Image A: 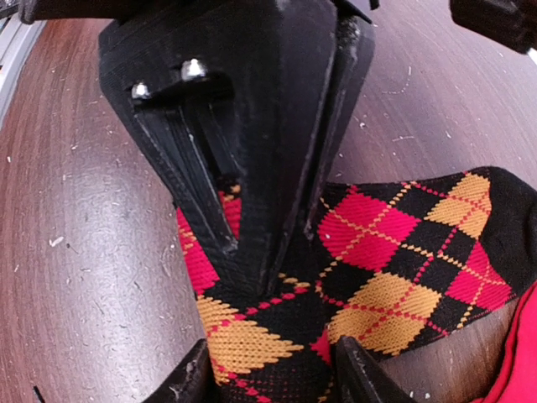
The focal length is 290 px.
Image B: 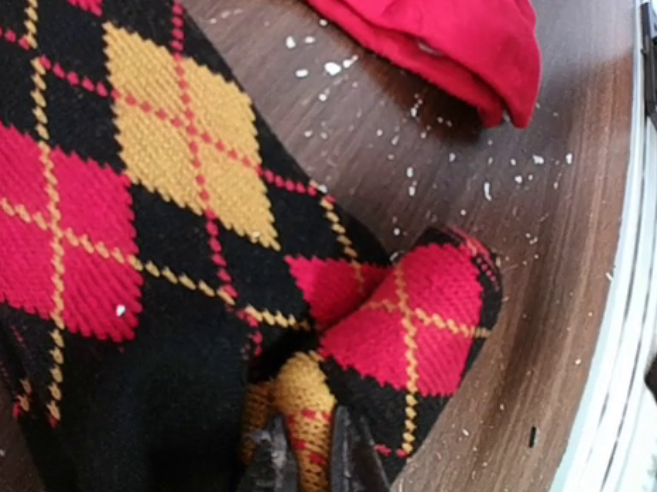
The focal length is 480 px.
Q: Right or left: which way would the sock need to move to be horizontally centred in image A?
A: left
